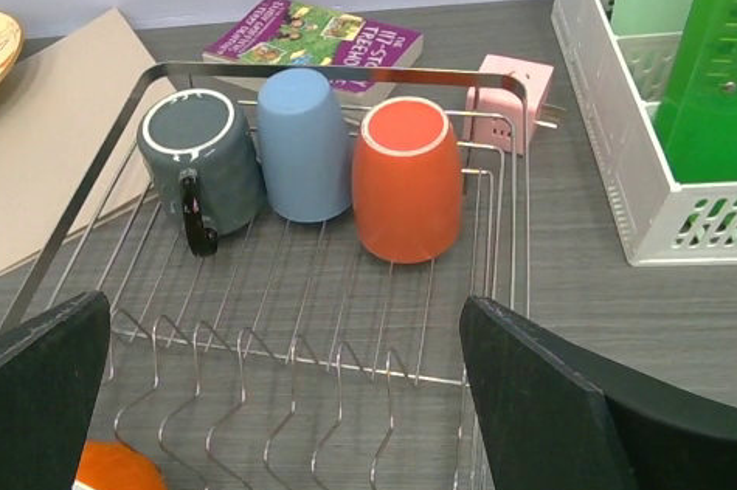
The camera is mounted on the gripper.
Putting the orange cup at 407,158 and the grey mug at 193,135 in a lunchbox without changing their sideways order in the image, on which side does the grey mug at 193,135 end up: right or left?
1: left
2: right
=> 1
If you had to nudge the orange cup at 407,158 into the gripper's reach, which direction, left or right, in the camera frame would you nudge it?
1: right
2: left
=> 2
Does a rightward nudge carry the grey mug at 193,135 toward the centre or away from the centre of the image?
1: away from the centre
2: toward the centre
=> 2
